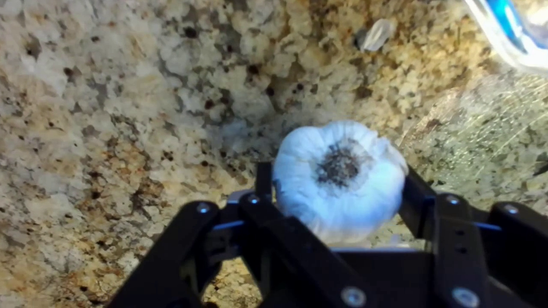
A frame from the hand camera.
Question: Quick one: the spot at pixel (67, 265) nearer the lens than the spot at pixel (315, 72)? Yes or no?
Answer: no

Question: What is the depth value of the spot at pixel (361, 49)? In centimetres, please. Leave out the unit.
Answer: 16.5

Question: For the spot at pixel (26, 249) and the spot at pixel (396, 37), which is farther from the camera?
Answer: spot at pixel (26, 249)

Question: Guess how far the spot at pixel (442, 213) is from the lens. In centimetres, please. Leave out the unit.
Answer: 11.6

